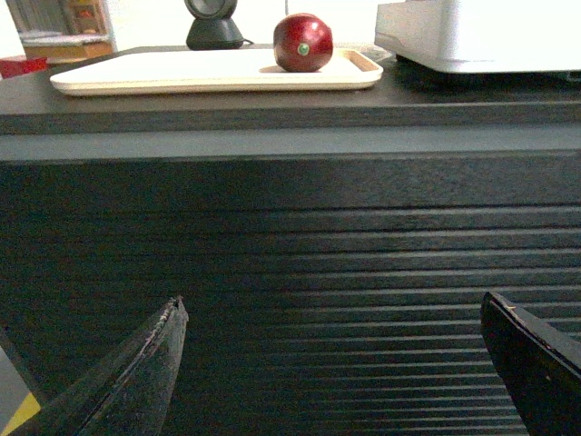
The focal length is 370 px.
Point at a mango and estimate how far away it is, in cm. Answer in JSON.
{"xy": [303, 41], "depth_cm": 33.9}
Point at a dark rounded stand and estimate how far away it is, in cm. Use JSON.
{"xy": [212, 26], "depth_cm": 58.4}
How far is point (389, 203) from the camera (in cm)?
30.0
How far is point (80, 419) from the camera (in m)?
0.061
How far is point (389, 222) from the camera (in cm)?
30.8
